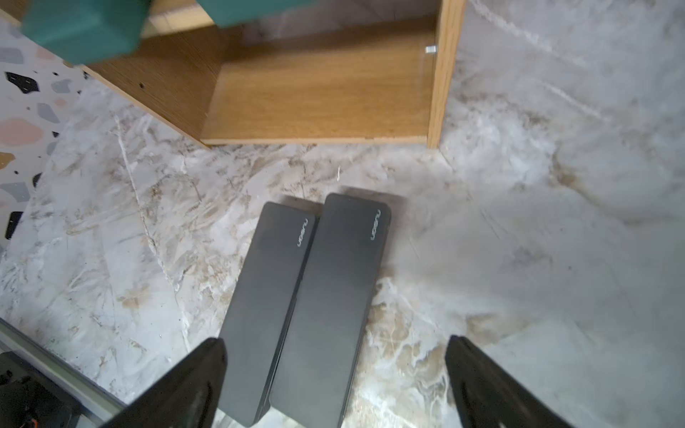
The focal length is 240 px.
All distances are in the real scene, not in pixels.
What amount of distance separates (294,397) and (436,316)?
144 mm

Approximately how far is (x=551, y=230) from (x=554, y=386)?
0.378 ft

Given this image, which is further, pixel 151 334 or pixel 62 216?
pixel 62 216

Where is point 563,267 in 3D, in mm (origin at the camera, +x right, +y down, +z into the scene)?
(190, 43, 201)

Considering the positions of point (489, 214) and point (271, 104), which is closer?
point (489, 214)

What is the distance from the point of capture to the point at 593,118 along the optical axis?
221mm

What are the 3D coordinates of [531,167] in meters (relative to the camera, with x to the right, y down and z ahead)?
(0.183, -0.040, 0.226)

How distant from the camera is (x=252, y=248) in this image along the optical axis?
0.864 ft

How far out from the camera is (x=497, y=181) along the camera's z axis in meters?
0.232

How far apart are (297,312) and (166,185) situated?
0.940 feet

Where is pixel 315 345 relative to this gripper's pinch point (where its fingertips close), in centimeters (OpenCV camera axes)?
(-2.1, 6.2, 12.4)

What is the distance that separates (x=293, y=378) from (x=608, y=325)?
0.258 m

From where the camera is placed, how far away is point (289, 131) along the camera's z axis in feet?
0.961

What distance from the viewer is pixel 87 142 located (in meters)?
0.456

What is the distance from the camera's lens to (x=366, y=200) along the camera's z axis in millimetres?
238

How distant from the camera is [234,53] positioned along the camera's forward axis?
35.9cm

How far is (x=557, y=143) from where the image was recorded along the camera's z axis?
225 millimetres

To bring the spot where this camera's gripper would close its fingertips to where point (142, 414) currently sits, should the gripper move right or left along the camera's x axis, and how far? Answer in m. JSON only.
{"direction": "left", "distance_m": 0.050}

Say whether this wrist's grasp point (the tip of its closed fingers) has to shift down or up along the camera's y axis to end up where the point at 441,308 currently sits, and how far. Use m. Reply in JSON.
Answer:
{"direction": "down", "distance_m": 0.031}

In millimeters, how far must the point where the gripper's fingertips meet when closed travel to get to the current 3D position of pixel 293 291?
152

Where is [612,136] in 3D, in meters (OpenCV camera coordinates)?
(0.245, -0.063, 0.214)

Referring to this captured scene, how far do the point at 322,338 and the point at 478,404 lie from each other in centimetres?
15.9

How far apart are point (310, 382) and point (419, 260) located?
0.472 feet

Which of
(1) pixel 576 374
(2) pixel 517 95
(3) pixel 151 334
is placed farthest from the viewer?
(3) pixel 151 334

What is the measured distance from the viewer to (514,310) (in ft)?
0.668

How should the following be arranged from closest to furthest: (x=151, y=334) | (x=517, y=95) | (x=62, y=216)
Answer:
(x=517, y=95)
(x=151, y=334)
(x=62, y=216)

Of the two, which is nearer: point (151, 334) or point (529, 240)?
point (529, 240)
